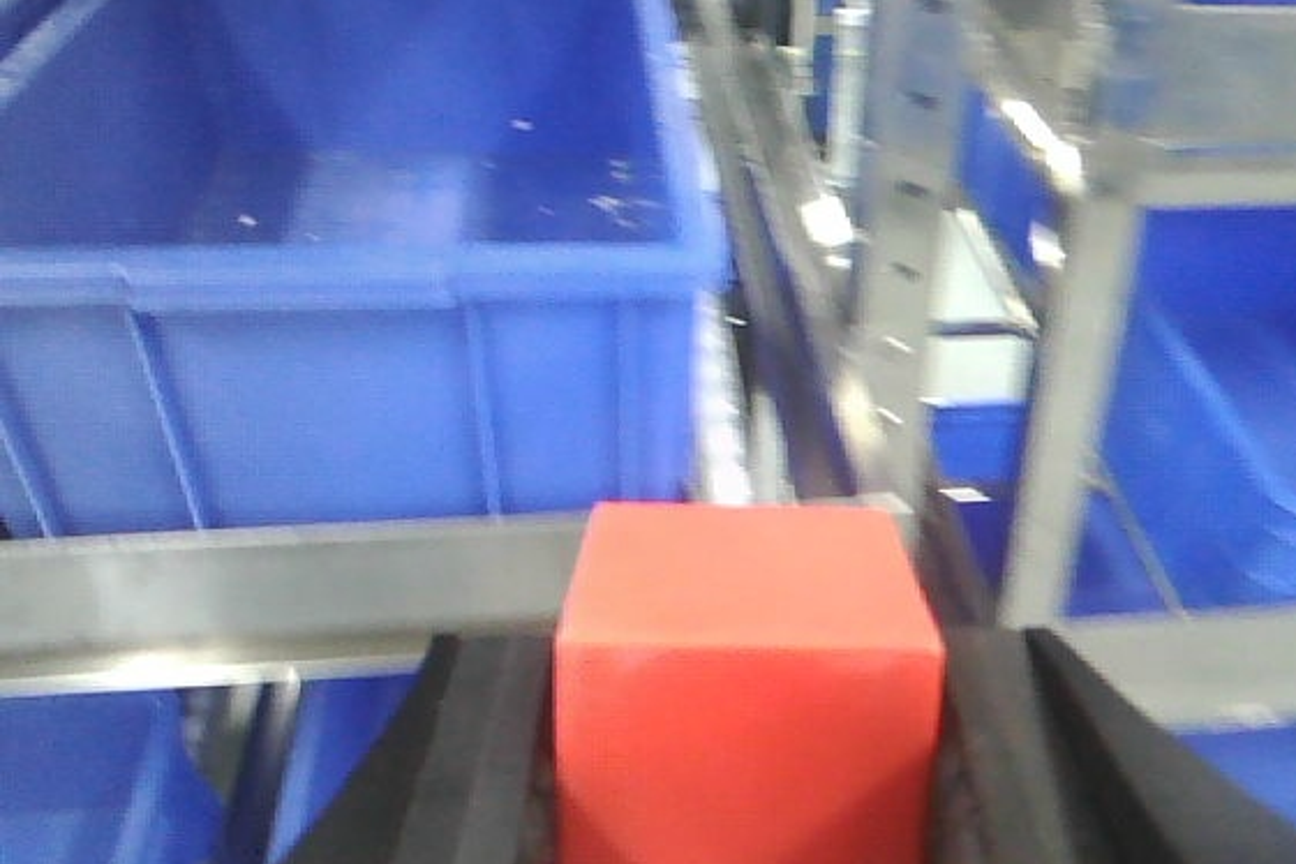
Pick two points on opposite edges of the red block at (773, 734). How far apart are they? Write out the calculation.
Physical size ≈ 3.3 cm
Opposite edges: (557, 732), (933, 736)
Size in the image = sqrt((933 - 557)^2 + (736 - 732)^2) = 376 px
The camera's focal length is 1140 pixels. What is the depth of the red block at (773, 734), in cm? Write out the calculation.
Distance from the camera = focal length * physical size / size in the image = 1140 * 3.3 / 376 = 10.0 cm
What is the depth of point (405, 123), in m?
0.898
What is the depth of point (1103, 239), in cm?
65.1
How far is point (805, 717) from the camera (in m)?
0.099
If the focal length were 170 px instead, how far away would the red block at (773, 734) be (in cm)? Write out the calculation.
Distance from the camera = focal length * physical size / size in the image = 170 * 3.3 / 376 = 1.5 cm
